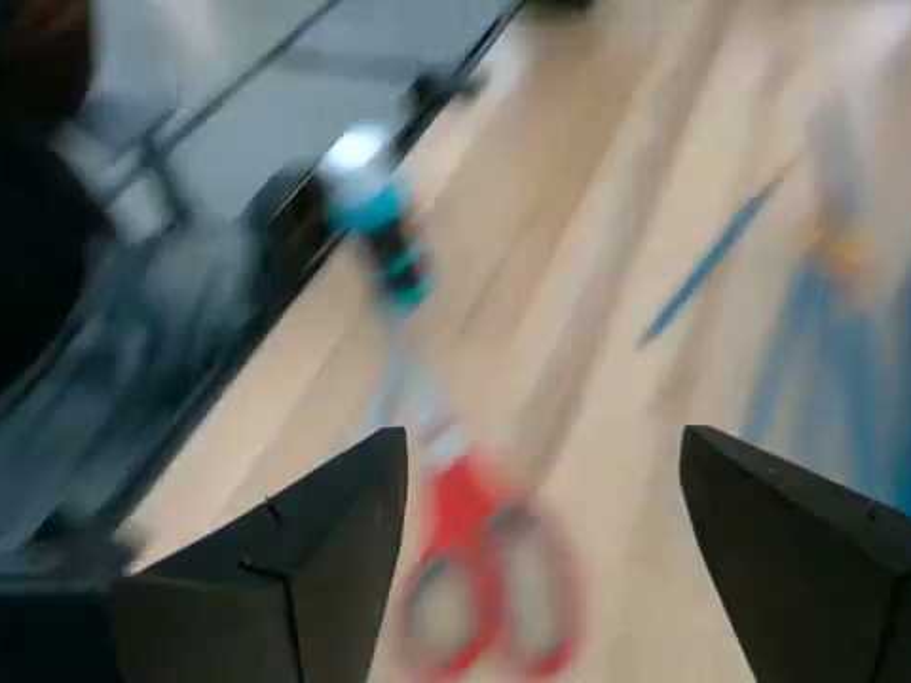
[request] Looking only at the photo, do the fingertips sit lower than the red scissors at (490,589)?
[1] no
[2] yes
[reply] 1
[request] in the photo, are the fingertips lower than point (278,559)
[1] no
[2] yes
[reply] 1
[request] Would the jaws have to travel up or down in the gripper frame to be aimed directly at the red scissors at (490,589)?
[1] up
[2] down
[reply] 2
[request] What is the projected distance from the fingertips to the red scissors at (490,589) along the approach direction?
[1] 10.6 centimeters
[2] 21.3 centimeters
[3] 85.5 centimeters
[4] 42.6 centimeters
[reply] 1
